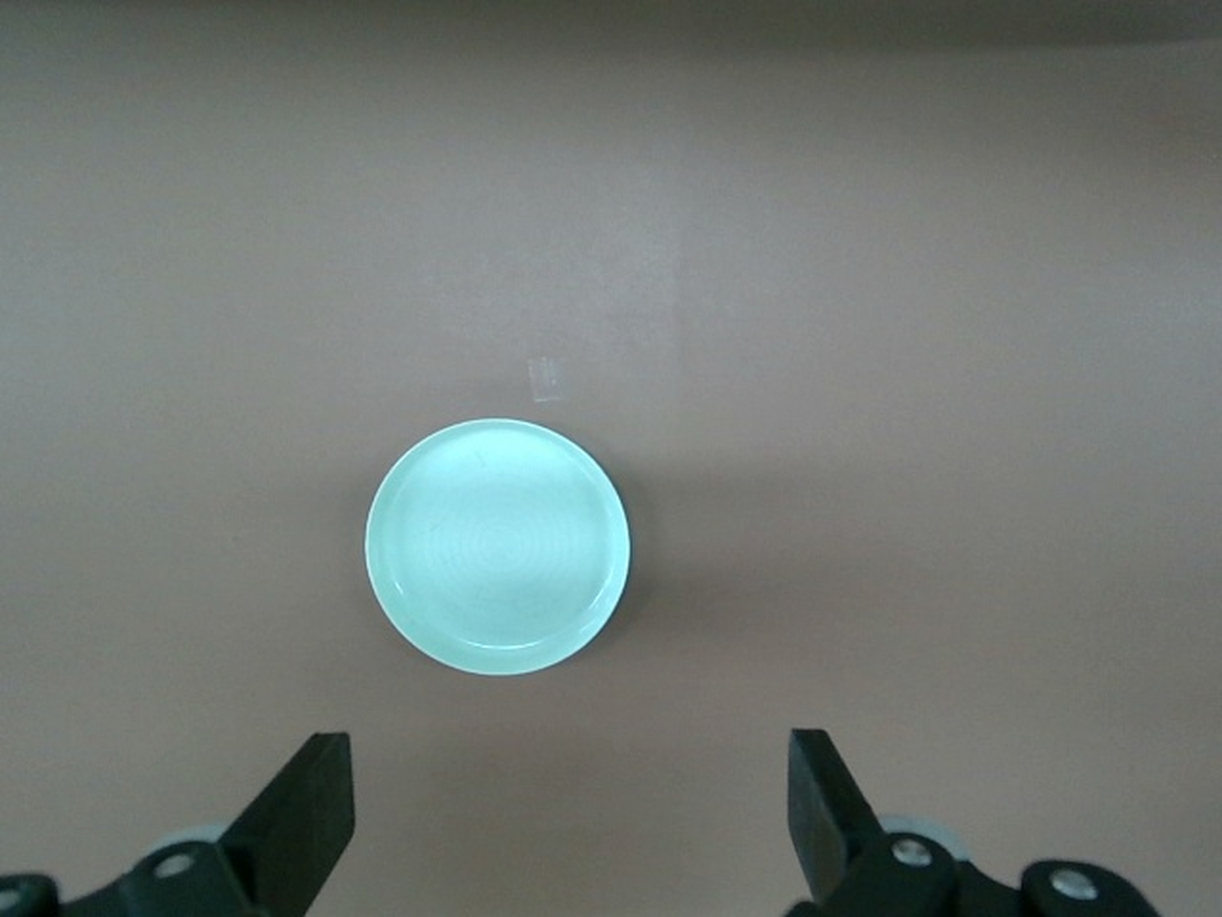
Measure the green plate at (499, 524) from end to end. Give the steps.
Actual size ≈ 18.5 cm
Opposite edges: (365, 546), (629, 546)
Apparent size = 629 - 365 = 264 px
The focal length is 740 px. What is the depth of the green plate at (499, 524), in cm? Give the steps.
Distance = focal length * actual size / apparent size = 740 * 18.5 / 264 = 51.9 cm
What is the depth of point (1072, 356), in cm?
52.5
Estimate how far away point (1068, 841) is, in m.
0.575
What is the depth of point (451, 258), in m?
0.508
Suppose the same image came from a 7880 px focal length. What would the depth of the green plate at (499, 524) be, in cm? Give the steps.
Distance = focal length * actual size / apparent size = 7880 * 18.5 / 264 = 552.2 cm
